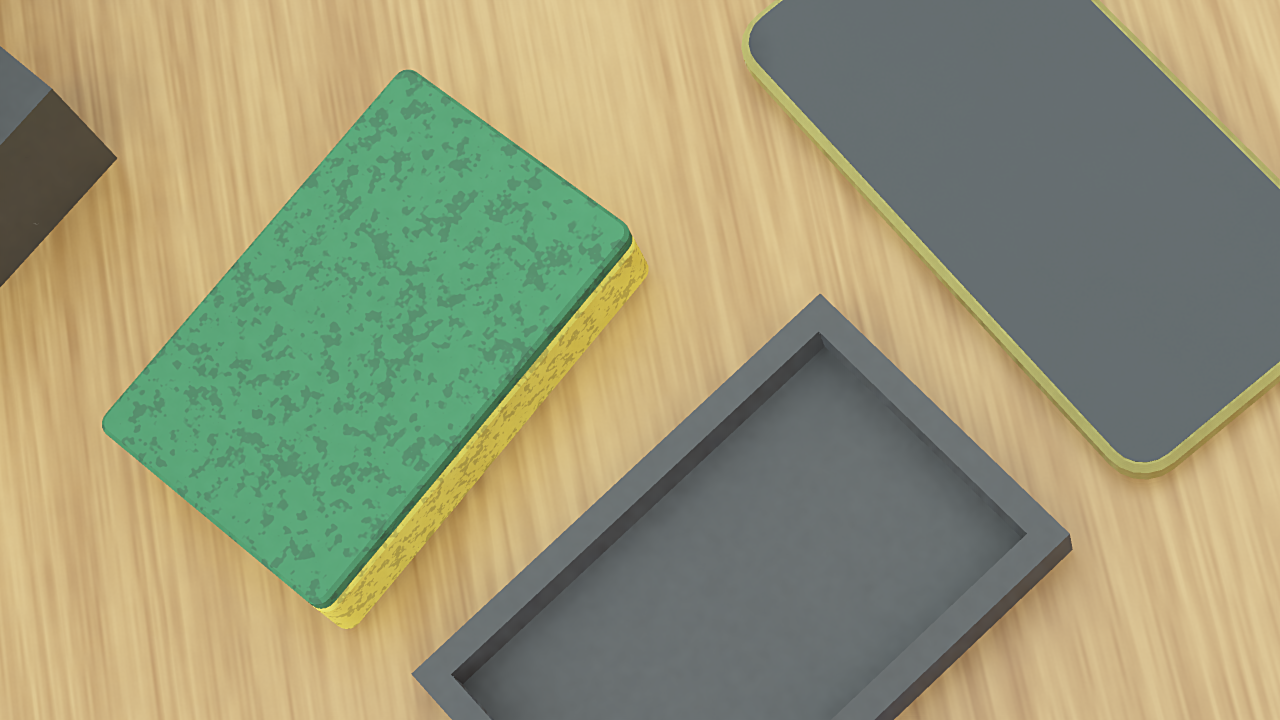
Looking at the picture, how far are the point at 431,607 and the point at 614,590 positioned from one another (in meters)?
0.044

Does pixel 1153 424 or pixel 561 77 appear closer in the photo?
pixel 1153 424

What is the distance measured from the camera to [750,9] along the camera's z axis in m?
0.677

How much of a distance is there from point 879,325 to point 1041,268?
0.131 ft

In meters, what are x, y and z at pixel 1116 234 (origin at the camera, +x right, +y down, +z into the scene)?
(0.109, -0.029, 0.632)

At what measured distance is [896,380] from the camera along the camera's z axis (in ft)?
2.050

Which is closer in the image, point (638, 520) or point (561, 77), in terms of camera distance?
point (638, 520)

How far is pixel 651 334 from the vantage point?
65.5 centimetres

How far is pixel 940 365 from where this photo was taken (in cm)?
63.8

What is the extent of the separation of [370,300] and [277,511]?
0.054 metres

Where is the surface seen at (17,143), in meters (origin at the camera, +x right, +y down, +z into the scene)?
(-0.149, -0.052, 0.661)

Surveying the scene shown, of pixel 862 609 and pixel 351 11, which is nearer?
pixel 862 609

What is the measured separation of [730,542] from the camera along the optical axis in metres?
0.631

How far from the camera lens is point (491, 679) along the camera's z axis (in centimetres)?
63.2

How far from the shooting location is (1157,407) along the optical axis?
0.617m

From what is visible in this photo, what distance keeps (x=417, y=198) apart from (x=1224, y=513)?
7.81 inches

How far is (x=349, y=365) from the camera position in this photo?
0.637m
